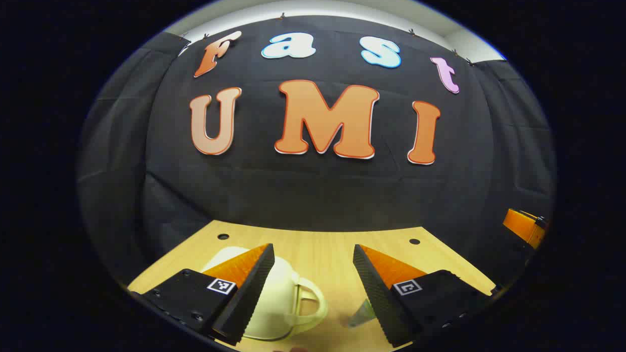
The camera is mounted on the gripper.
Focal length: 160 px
the wooden table at pixel (321,250) distance from the black cloth wall at pixel (316,190) ... 31.8 cm
the spot at (301,109) distance from the spot at (313,201) ... 45.5 cm
the spot at (273,150) distance from the spot at (365,180) ... 42.8 cm
the spot at (288,134) distance from the spot at (184,140) ... 59.8 cm
lens-to-black cloth wall at pixel (316,190) distance ... 69.4 cm
the wooden table at pixel (321,250) distance to camera ... 66.1 cm
